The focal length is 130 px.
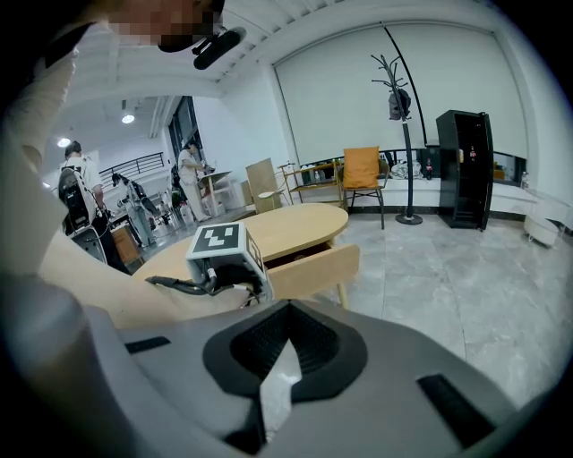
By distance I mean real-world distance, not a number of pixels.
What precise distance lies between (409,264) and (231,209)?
2.938 meters

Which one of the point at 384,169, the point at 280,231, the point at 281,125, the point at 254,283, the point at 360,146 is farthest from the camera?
the point at 281,125

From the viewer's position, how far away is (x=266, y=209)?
242.1cm

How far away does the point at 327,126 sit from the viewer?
4.923 feet

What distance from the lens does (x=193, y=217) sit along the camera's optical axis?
9.398ft

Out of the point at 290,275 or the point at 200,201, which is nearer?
the point at 290,275

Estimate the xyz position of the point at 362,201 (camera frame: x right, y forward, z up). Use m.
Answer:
(0.918, 1.575, 0.396)

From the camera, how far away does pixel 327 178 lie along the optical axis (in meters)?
2.053

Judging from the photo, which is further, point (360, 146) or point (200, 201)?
point (200, 201)

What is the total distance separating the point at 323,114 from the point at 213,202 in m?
2.221

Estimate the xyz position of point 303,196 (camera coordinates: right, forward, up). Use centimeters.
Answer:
(20.4, 202.0, 55.9)

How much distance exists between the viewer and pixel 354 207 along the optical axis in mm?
1654

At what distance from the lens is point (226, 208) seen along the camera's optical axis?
2.886m

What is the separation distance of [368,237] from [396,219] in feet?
1.697

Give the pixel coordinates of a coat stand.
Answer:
(394, 89)

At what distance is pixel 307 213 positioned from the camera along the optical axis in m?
0.588

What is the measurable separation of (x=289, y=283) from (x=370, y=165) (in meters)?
1.482

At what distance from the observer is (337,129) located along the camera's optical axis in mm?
1455

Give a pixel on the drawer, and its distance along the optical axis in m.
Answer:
(314,268), 0.320 m
